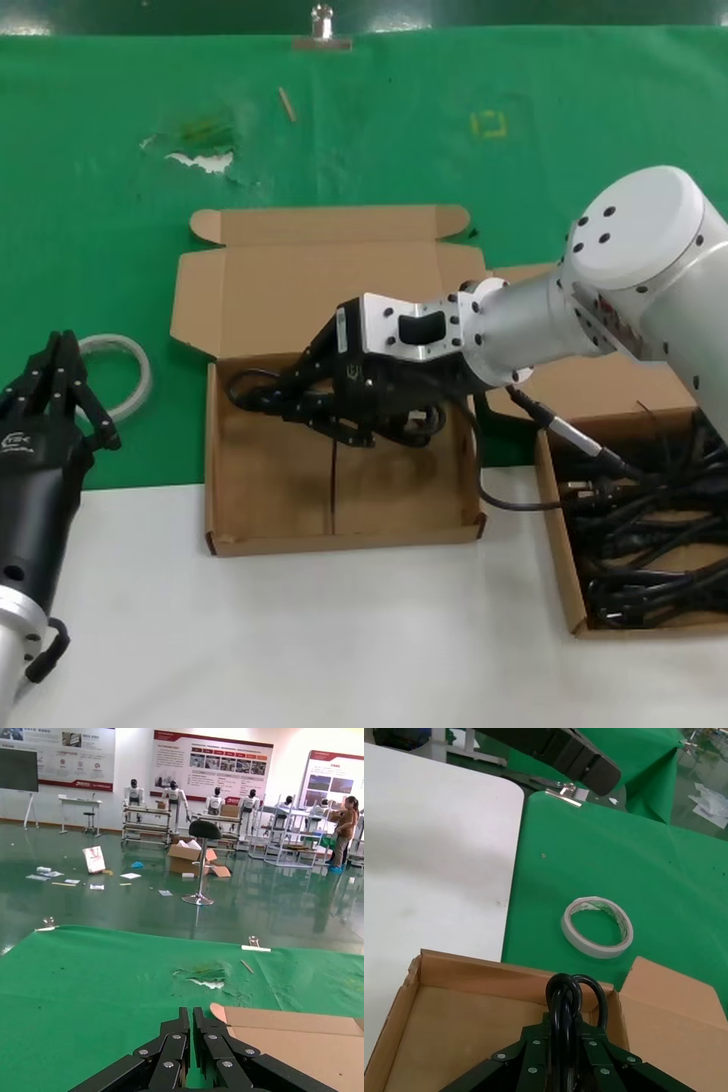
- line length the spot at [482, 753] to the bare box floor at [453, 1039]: 2.245 meters
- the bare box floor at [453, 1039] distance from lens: 0.253 meters
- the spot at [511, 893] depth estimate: 0.391 meters
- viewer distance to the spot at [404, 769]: 0.511 meters
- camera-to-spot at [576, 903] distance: 0.389 meters
